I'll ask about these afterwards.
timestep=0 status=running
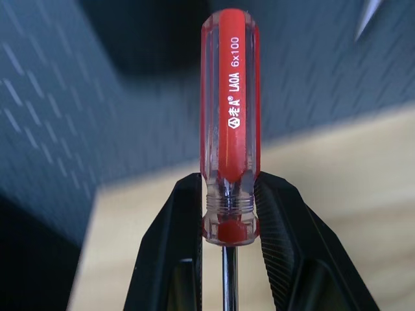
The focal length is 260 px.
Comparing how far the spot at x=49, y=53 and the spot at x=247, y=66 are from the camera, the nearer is the spot at x=247, y=66.
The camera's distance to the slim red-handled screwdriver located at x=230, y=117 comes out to 4 inches.
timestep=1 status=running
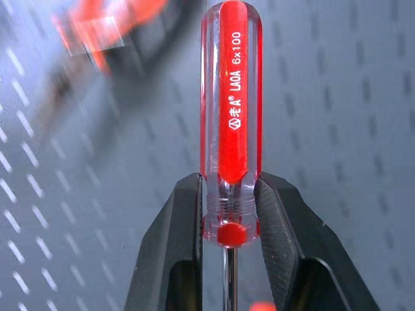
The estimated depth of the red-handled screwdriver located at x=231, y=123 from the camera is 4 inches.
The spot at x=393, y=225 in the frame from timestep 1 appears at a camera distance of 6 inches.
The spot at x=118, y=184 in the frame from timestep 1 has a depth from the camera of 6 inches.
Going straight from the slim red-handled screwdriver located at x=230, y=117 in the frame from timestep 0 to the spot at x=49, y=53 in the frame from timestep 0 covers 7 inches.
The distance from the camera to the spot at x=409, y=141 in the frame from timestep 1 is 6 inches.
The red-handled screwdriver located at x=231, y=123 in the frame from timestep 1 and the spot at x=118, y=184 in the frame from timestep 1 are 4 inches apart.
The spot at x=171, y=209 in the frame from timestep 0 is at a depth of 3 inches.
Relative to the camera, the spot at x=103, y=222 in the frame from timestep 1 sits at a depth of 6 inches.
